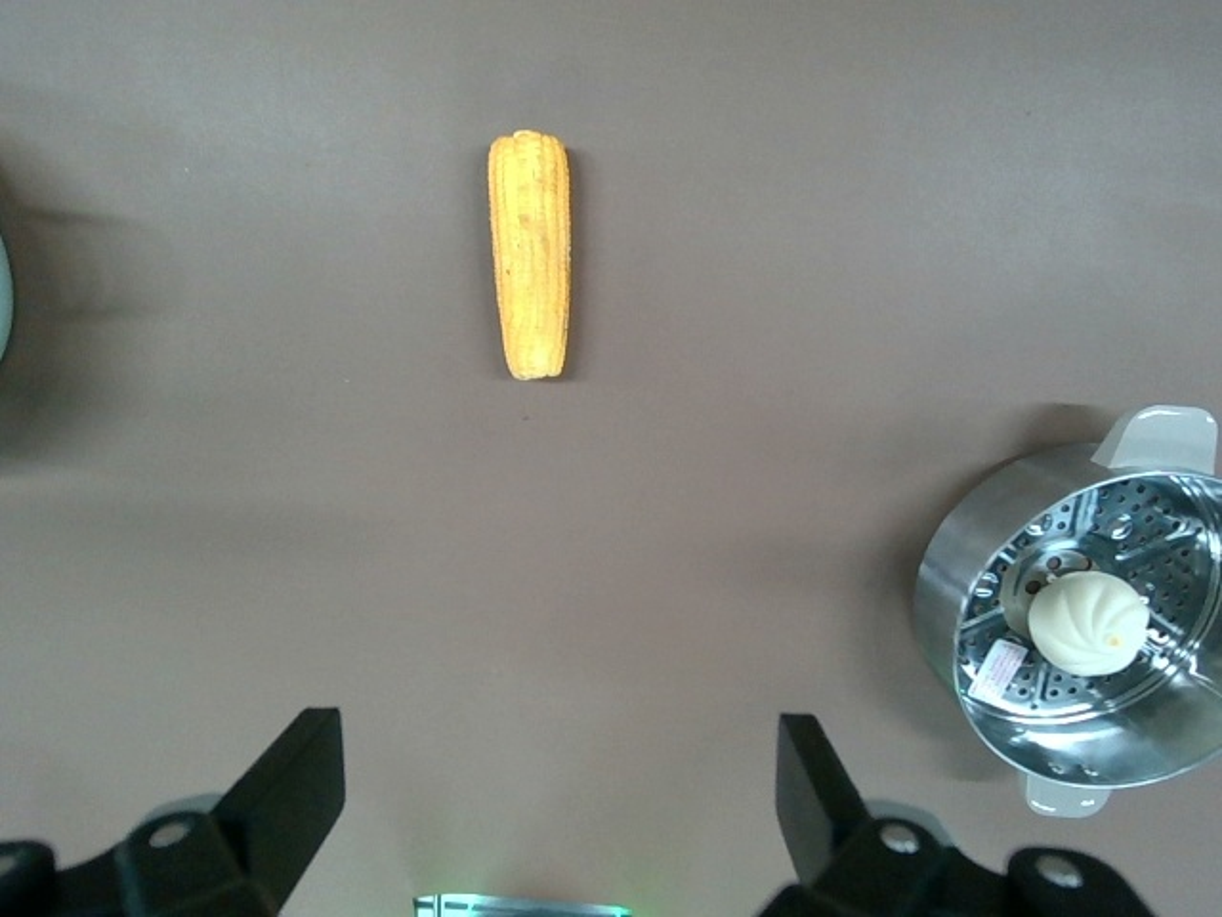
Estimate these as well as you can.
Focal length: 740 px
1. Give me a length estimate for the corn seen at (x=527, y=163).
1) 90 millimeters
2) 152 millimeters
2
